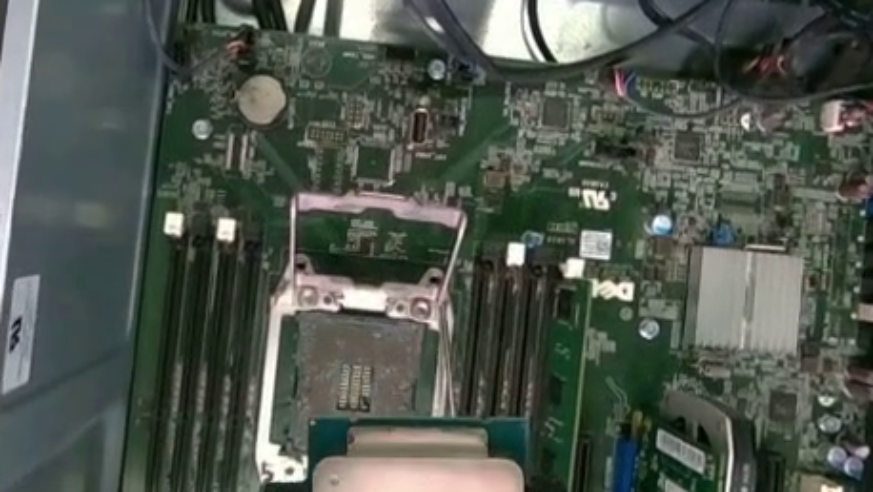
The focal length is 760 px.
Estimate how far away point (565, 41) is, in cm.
33.4
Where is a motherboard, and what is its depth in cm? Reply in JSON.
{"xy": [391, 235], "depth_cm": 31.5}
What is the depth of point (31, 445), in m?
0.215
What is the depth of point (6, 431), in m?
0.197
